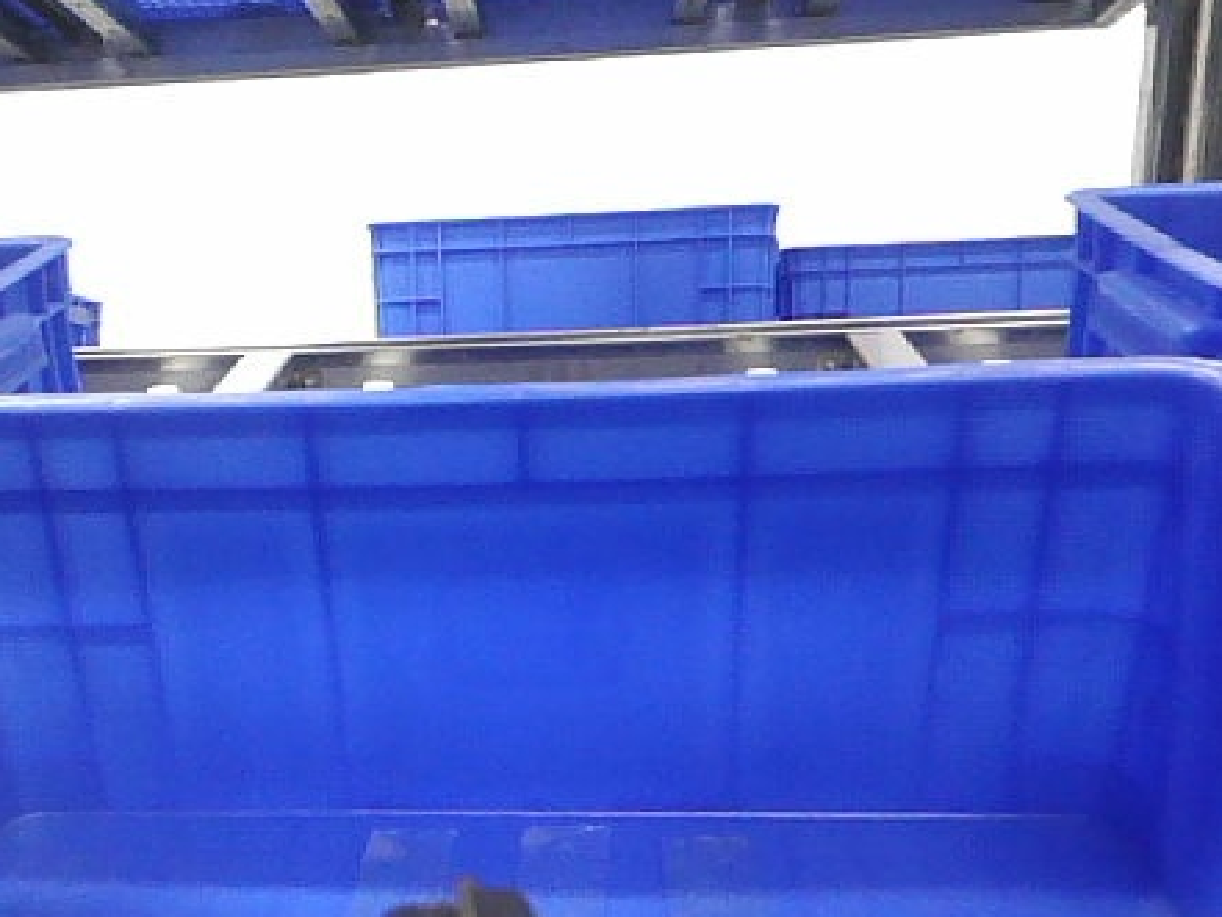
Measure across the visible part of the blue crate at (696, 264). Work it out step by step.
True size ~ 42.4 cm
Edges: (374, 280), (775, 262)
Apparent size = sqrt((775 - 374)**2 + (280 - 262)**2) = 401 px
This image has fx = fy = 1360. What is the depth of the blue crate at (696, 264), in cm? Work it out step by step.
Distance = focal length * true size / apparent size = 1360 * 42.4 / 401 = 143.8 cm
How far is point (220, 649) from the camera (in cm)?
48.1
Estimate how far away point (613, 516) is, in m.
0.444
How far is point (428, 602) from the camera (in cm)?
46.4
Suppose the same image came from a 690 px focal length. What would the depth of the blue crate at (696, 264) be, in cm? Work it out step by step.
Distance = focal length * true size / apparent size = 690 * 42.4 / 401 = 73.0 cm
